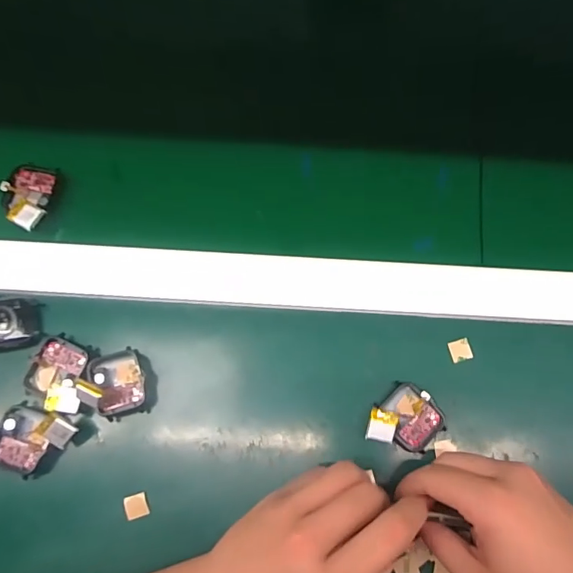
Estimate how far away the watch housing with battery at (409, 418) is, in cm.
31.7
